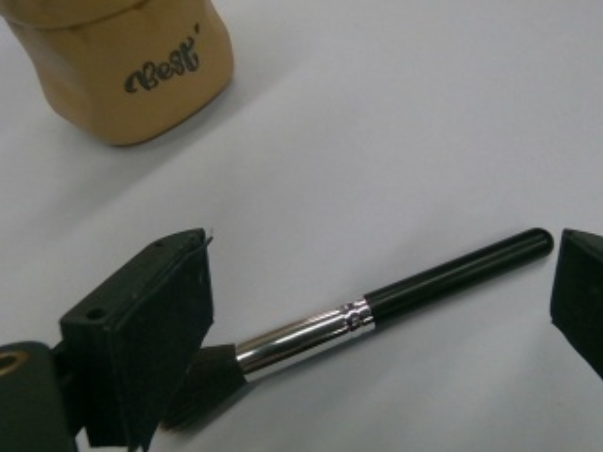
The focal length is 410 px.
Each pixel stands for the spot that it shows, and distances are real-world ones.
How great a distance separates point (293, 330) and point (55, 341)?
0.089 metres

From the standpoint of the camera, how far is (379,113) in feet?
0.629

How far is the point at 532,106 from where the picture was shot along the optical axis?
183 mm

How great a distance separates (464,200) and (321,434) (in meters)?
0.104

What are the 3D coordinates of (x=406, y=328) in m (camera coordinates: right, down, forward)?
(0.037, 0.037, 0.143)

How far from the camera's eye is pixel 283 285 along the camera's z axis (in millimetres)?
157

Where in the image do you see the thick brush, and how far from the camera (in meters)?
(383, 309), 0.138 meters

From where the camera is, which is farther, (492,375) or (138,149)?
(138,149)

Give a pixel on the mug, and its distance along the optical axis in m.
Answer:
(115, 64), 0.162 m

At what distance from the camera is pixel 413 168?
0.175 metres

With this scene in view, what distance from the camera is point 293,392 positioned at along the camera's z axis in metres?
0.138

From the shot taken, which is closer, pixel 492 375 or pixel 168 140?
pixel 492 375

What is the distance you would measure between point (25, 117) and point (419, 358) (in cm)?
22.0

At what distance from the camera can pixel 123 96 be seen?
0.566 ft

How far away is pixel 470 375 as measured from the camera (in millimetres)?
132

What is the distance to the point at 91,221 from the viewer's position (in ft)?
0.597

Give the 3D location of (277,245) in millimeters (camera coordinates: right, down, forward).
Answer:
(-9, 8, 165)

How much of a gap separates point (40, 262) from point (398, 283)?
144 mm
